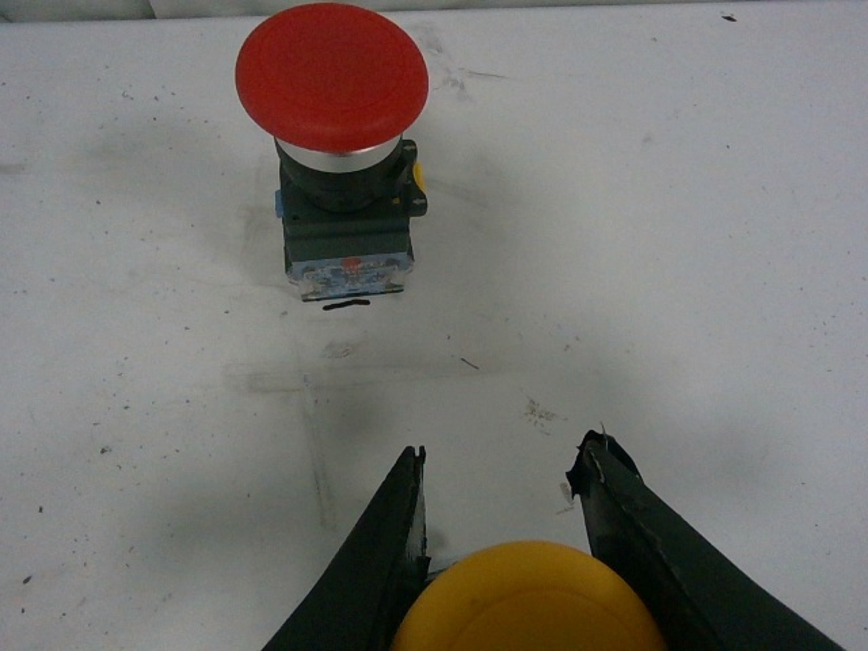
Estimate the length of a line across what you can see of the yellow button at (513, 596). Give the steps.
Actual size: about 2.9 cm
Opposite edges: (419, 596), (638, 596)
Size in the image = 638 - 419 = 219 px
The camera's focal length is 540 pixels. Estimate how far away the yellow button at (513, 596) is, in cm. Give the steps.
Depth = focal length * actual size / size in the image = 540 * 2.9 / 219 = 7.2 cm
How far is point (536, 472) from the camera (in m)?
0.156
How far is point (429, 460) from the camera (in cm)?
15.4
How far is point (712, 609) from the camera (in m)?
0.061
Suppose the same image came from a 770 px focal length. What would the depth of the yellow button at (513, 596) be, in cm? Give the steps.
Depth = focal length * actual size / size in the image = 770 * 2.9 / 219 = 10.2 cm
